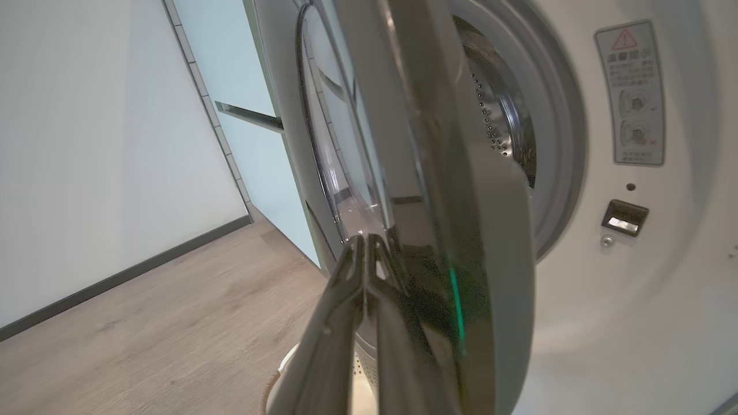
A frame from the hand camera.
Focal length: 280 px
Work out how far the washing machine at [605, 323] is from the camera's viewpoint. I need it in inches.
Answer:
Around 8.6 inches.
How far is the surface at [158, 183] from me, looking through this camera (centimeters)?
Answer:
Around 98.6 centimeters.
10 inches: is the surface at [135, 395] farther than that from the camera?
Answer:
Yep.
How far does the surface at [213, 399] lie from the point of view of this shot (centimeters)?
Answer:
Around 60.3 centimeters.
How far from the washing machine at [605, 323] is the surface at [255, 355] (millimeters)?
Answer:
Around 707 millimeters.
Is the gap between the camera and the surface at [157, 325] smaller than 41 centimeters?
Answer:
Nope.
